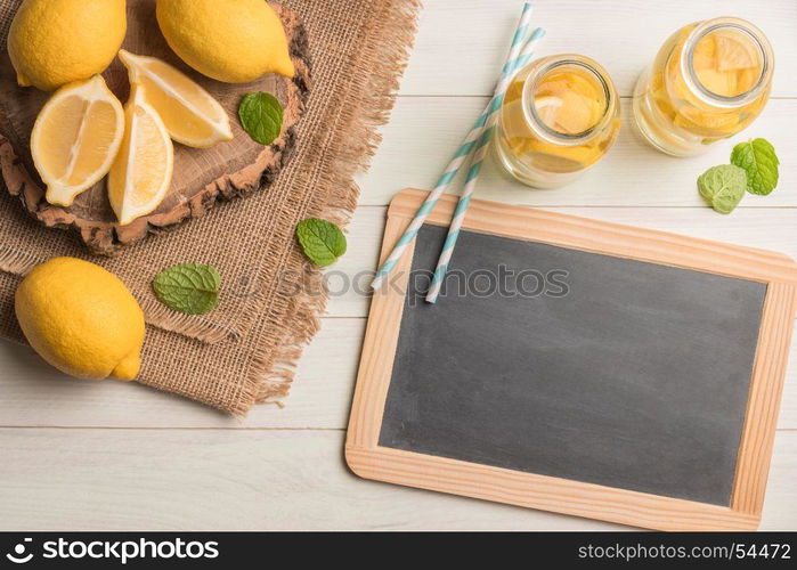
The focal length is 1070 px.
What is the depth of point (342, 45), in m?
0.725
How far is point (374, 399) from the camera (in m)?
0.720
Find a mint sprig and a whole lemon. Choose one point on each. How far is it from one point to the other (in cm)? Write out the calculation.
Mint sprig: at (188, 287), depth ≈ 70.8 cm
Whole lemon: at (81, 319), depth ≈ 64.2 cm
Gap across the image ≈ 5.4 cm
Depth gap = 70.8 - 64.2 = 6.6 cm
Straight-line distance = sqrt(gap across the image^2 + depth gap^2) = sqrt(5.4^2 + 6.6^2) = 8.5 cm
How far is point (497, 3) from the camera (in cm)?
74.0
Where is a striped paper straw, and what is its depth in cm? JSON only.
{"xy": [477, 169], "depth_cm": 71.6}
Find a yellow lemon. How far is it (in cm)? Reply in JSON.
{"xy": [140, 162], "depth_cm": 66.1}
